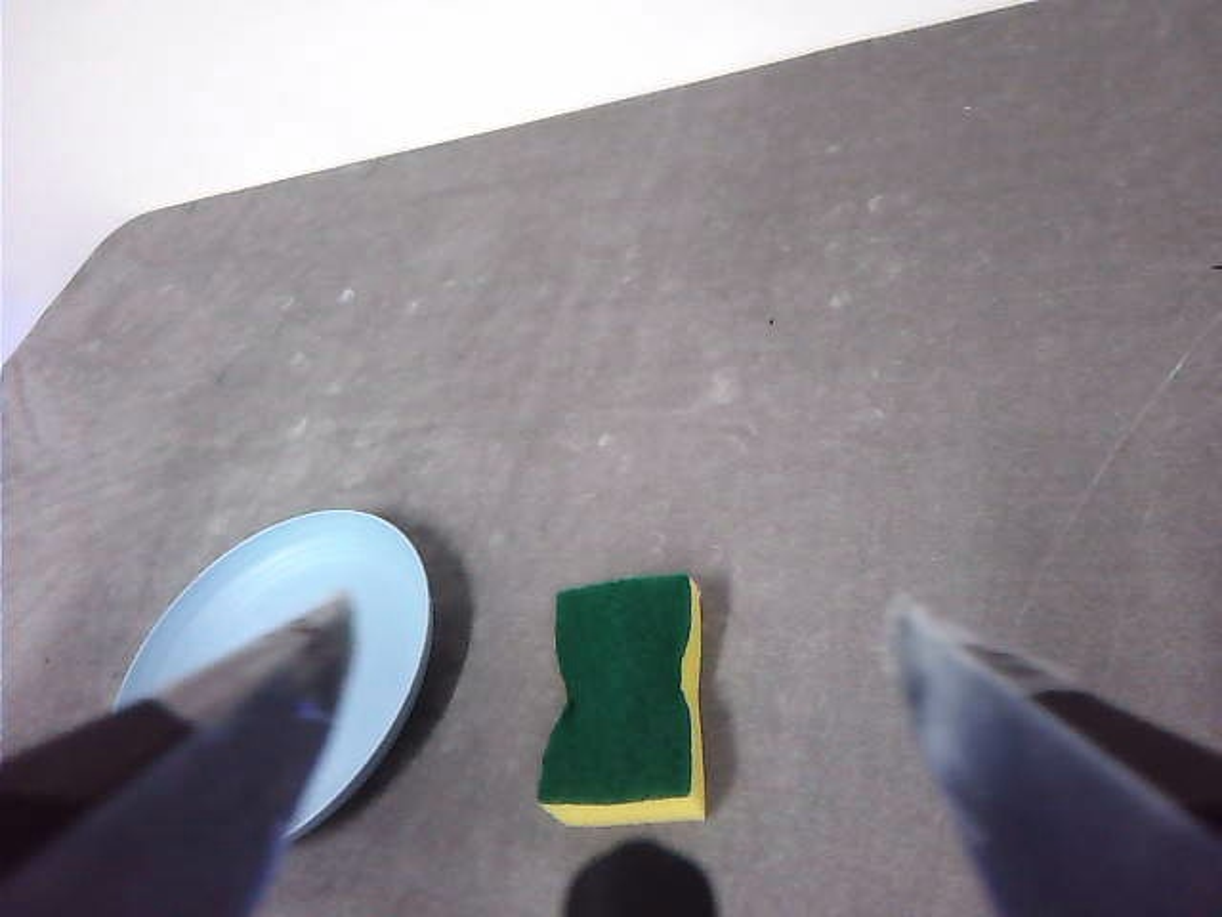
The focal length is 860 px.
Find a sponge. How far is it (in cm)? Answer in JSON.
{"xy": [625, 746], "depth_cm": 35.6}
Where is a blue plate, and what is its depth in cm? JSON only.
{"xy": [312, 558], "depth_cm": 52.6}
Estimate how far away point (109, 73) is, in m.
0.823
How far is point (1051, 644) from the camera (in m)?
0.350
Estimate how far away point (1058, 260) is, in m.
0.464
